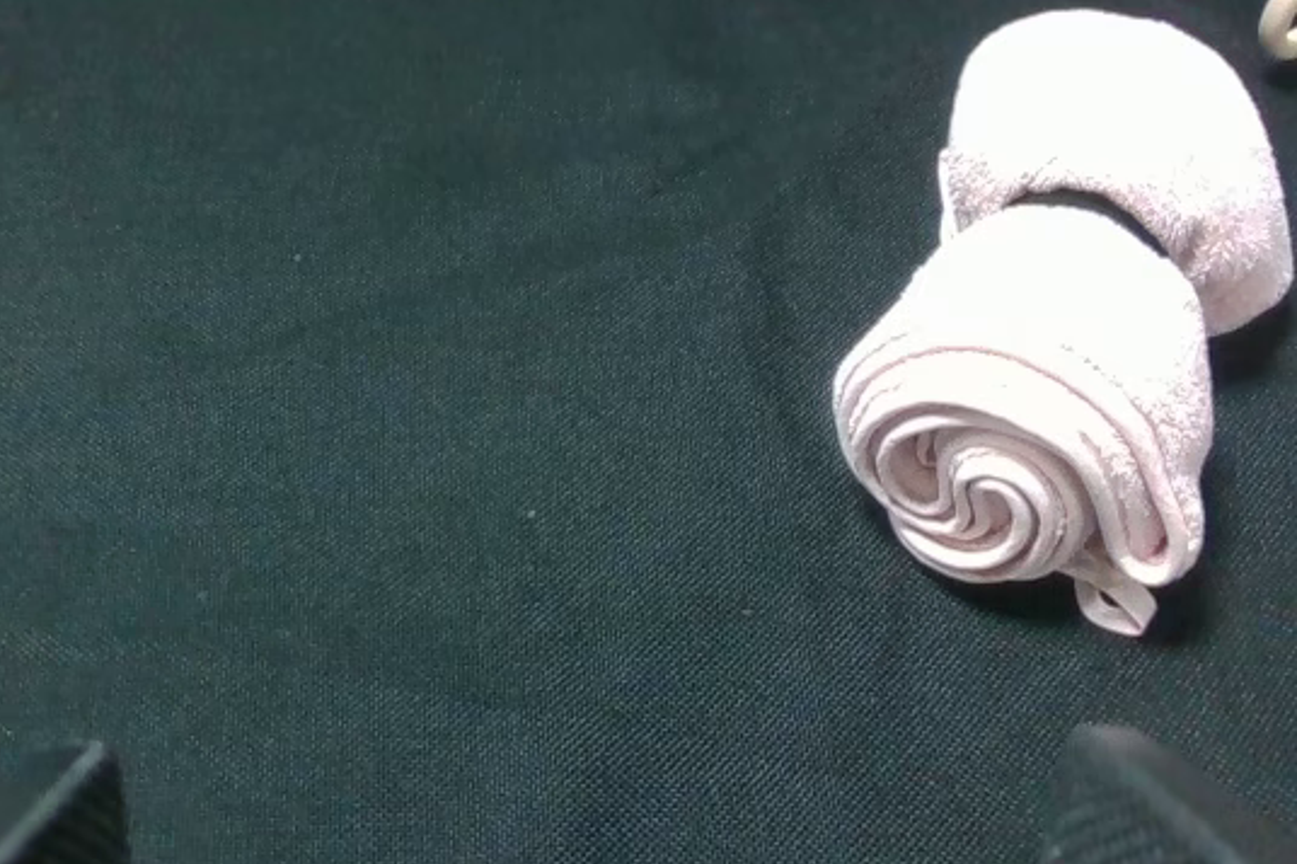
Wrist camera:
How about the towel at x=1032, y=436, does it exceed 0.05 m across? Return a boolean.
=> True
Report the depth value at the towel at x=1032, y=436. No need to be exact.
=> 14 in
